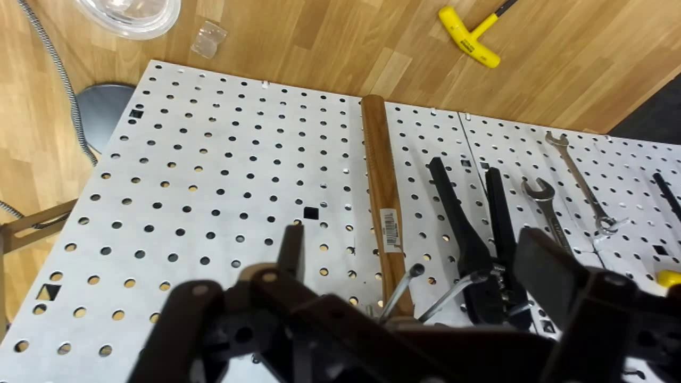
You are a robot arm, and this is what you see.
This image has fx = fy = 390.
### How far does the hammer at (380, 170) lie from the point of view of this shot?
~39.5 centimeters

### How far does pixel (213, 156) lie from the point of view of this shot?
~40.6 centimeters

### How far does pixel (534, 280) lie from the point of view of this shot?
~14.6 centimeters

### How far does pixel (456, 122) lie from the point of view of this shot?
~54.5 centimeters

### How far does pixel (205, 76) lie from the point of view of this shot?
~48.5 centimeters

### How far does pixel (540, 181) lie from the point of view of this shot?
~47.2 centimeters

